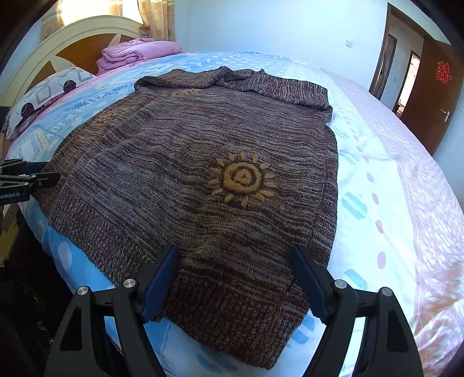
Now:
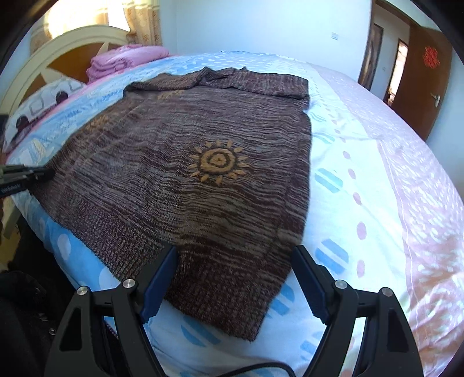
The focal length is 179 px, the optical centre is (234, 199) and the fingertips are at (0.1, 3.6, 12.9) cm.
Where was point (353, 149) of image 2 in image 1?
[376, 171]
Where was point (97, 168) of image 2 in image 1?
[102, 171]
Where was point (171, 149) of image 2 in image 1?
[189, 158]
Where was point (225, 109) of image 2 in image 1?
[247, 115]
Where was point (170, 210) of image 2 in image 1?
[187, 234]
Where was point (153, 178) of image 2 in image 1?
[168, 191]
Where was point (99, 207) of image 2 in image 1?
[104, 217]
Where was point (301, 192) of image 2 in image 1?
[329, 220]
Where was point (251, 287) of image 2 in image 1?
[272, 319]
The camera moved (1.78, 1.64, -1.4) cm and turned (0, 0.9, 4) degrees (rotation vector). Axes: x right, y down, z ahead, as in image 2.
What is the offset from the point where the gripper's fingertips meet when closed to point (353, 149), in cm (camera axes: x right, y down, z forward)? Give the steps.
Match in image 1: (376, 171)
Lens distortion: too large to triangulate
Depth ≈ 18.5 cm
Right of the camera ≈ 15.3 cm
Down from the camera ≈ -6.4 cm
From the fingertips = (right, down, depth) − fingertips = (15.3, -6.4, 18.5) − (0.1, 3.6, 12.9) = (15.2, -10.0, 5.6) cm
Would the fingertips close on that exact spot? no
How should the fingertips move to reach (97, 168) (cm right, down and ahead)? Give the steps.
Match in image 1: (102, 171)
Lens distortion: too large to triangulate
Depth ≈ 15.6 cm
Right of the camera ≈ -15.5 cm
Down from the camera ≈ -3.5 cm
From the fingertips = (right, down, depth) − fingertips = (-15.5, -3.5, 15.6) − (0.1, 3.6, 12.9) = (-15.6, -7.1, 2.7) cm
Would the fingertips close on that exact spot? no
